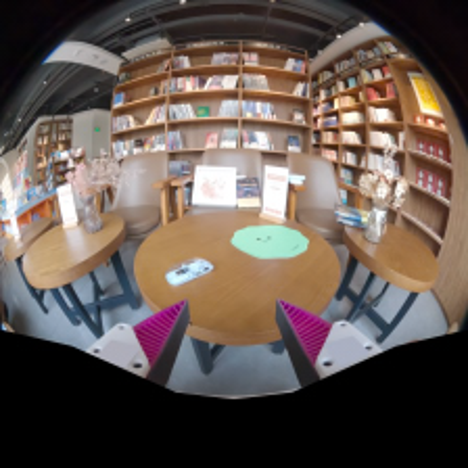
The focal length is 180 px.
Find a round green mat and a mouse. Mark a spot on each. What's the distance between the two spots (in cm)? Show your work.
Round green mat: at (270, 241), depth ≈ 56.6 cm
Mouse: at (191, 270), depth ≈ 39.5 cm
Offset across the image ≈ 21.8 cm
Depth offset = 56.6 − 39.5 = 17.1 cm
Total distance = √(offset across the image² + depth offset²) = √(21.8² + 17.1²) = 27.7 cm
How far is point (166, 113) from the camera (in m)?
1.722
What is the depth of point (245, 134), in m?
1.910
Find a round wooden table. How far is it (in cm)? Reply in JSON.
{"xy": [220, 293], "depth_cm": 35.6}
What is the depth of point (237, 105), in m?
1.742
